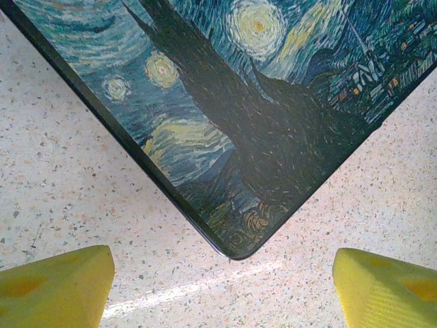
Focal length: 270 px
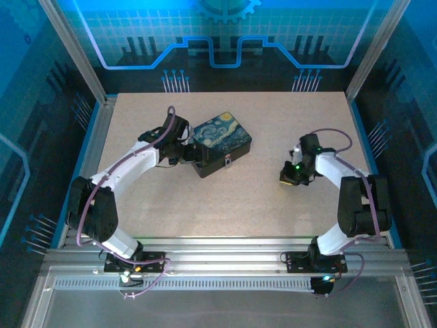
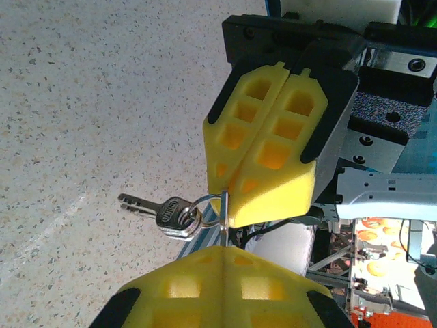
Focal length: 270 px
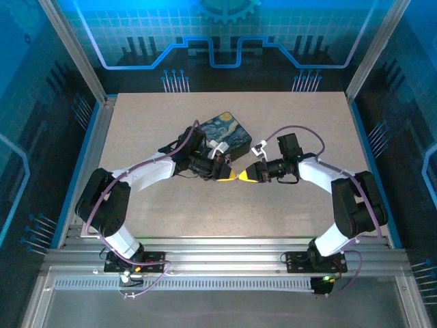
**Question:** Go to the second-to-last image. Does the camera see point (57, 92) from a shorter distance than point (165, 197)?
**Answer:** Yes

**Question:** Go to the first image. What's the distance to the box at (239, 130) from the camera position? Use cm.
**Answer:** 13.1 cm

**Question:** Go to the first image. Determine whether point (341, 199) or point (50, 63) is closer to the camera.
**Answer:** Point (50, 63)

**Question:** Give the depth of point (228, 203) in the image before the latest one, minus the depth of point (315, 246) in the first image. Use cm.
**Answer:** -15.6 cm

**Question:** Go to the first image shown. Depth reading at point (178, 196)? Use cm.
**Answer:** 12.3 cm

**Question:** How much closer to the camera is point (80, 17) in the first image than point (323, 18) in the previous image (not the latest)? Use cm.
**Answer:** 2.0 cm

